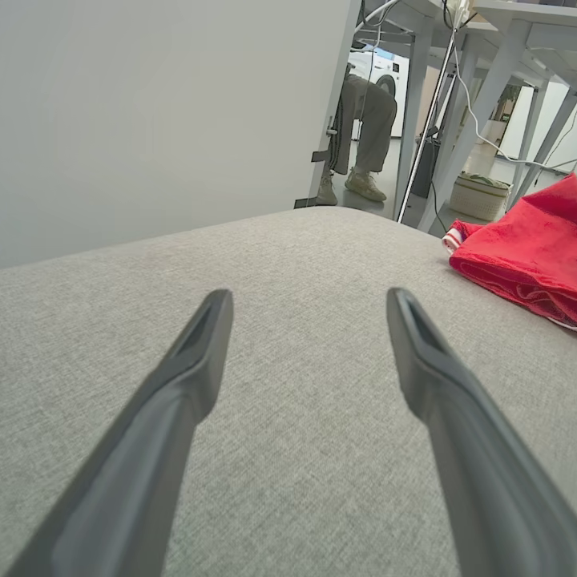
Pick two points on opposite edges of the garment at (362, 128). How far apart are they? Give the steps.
True span: about 38.2 cm
Edges: (355, 165), (372, 83)
Span in the image = sqrt((372 - 355)^2 + (165 - 83)^2) = 84 px
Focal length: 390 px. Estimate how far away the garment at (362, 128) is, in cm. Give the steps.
Distance from the camera = focal length * true span / span in the image = 390 * 38.2 / 84 = 177.4 cm
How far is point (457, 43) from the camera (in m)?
1.160
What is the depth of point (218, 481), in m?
0.144
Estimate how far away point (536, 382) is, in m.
0.247
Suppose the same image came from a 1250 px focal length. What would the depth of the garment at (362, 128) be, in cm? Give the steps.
Distance from the camera = focal length * true span / span in the image = 1250 * 38.2 / 84 = 568.5 cm
